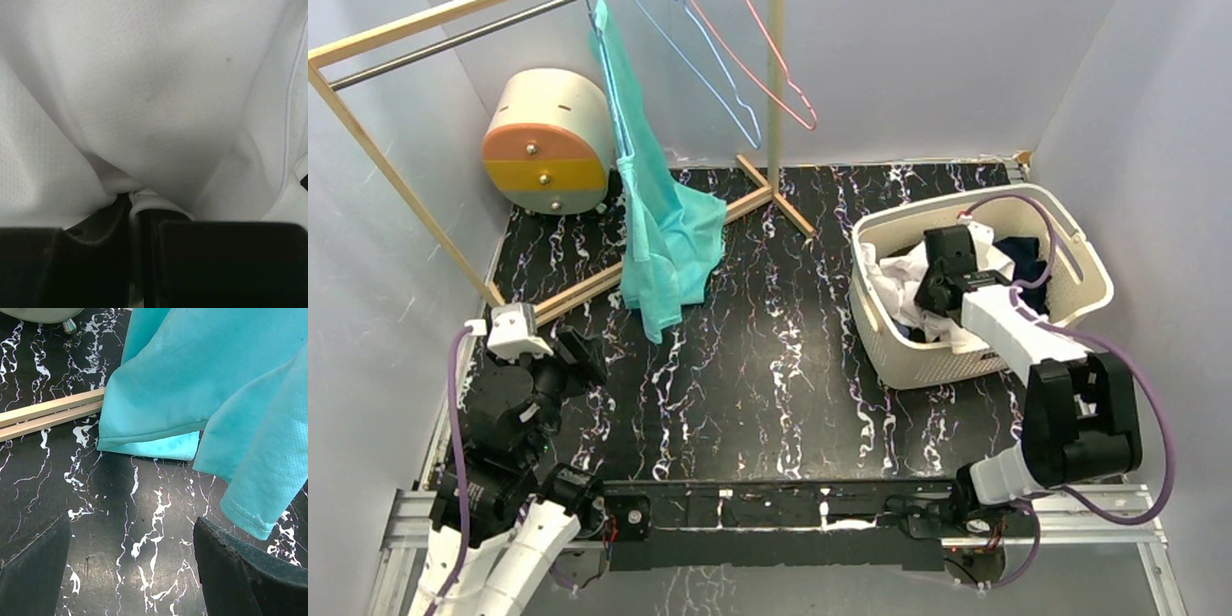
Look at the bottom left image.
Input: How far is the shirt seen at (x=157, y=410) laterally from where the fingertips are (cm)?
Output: right 2.9cm
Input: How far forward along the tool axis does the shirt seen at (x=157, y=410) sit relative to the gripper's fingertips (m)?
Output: 0.213m
